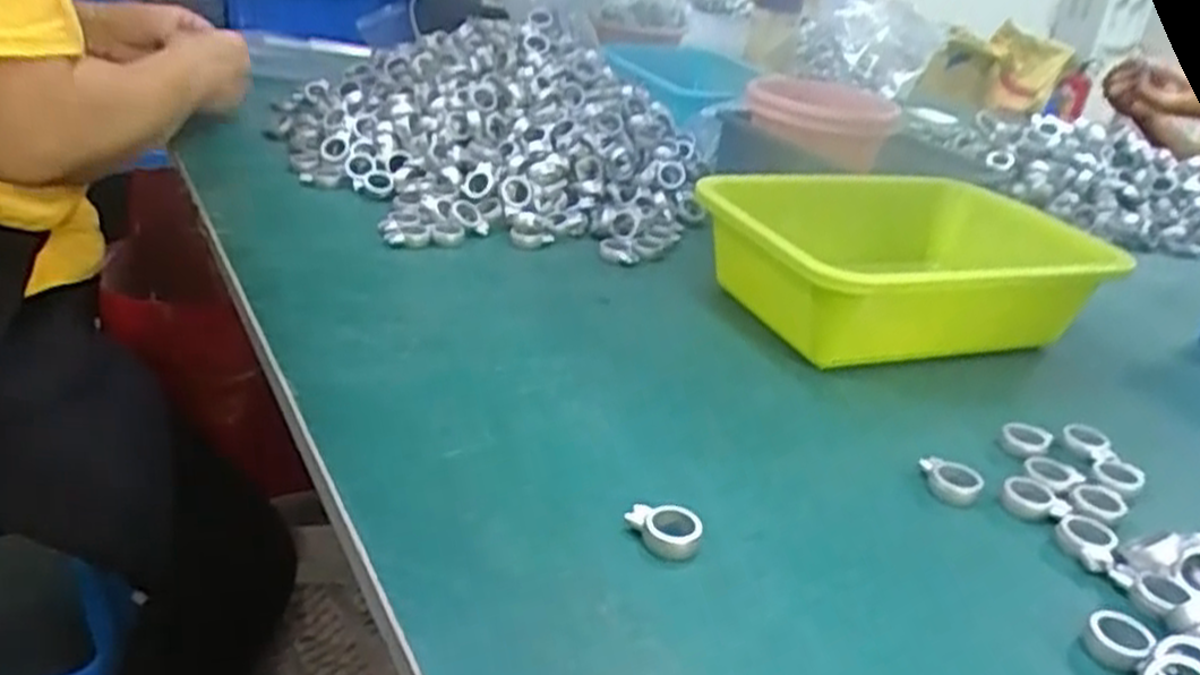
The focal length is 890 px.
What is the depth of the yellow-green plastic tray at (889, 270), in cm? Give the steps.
Opposite edges: (713, 265), (1135, 265)
Actual size ~ 31.1 cm
Size in pixels = 1135 - 713 = 422 px
Distance = focal length * actual size / size in pixels = 890 * 31.1 / 422 = 65.6 cm
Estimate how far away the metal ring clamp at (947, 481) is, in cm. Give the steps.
Opposite edges: (918, 462), (982, 490)
Actual size ~ 3.7 cm
Size in pixels = sqrt((982 - 918)**2 + (490 - 462)**2) = 70 px
Distance = focal length * actual size / size in pixels = 890 * 3.7 / 70 = 47.0 cm
